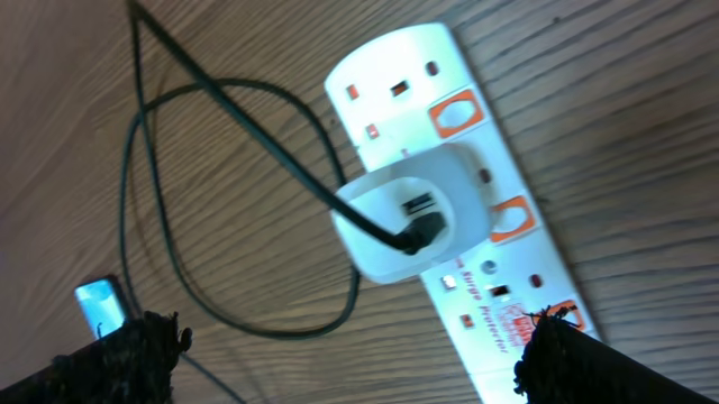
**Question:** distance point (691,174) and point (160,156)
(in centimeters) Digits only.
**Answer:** 33.5

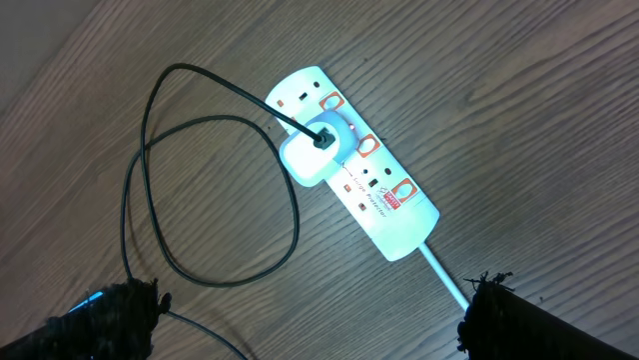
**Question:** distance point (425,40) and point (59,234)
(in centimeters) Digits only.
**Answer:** 51.8

